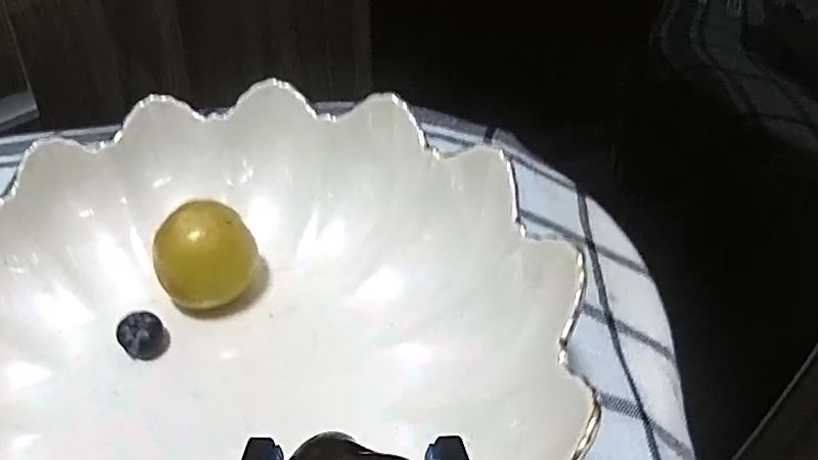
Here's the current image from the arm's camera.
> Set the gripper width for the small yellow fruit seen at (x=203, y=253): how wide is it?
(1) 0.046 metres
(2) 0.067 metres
1
